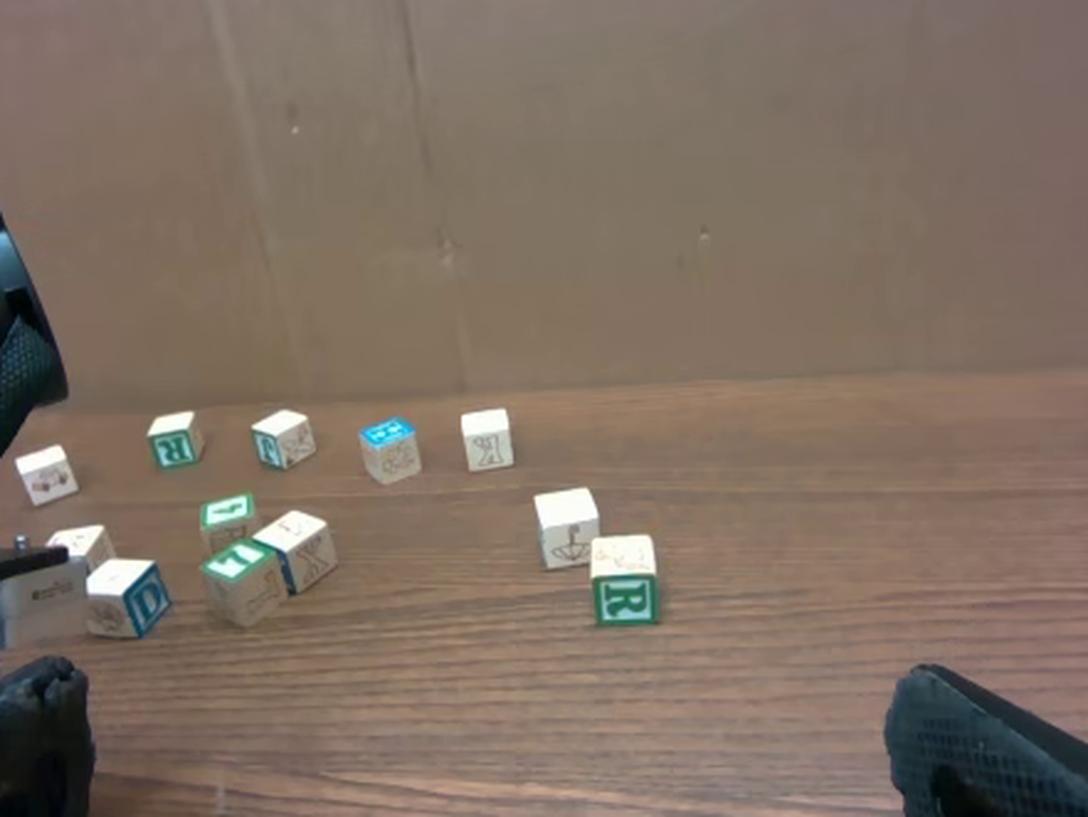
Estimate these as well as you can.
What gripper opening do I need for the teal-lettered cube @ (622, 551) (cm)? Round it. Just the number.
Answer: 3
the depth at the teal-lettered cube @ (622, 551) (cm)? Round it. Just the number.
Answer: 38
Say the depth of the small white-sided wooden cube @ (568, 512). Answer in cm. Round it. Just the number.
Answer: 42
